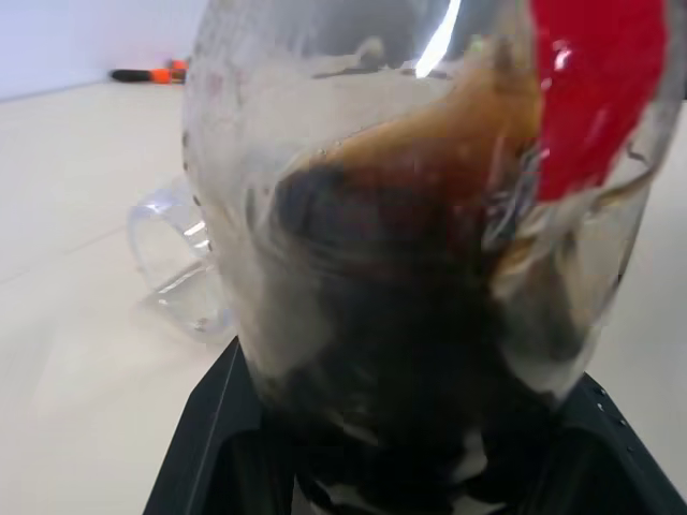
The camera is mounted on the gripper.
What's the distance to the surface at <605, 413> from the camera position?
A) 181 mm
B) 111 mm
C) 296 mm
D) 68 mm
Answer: D) 68 mm
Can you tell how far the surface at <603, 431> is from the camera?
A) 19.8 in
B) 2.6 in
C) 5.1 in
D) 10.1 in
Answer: B) 2.6 in
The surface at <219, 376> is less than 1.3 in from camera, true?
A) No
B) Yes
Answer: A) No
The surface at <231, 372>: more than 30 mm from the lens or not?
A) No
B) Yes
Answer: B) Yes
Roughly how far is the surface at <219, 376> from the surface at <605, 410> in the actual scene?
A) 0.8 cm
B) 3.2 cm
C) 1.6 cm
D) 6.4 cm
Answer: D) 6.4 cm
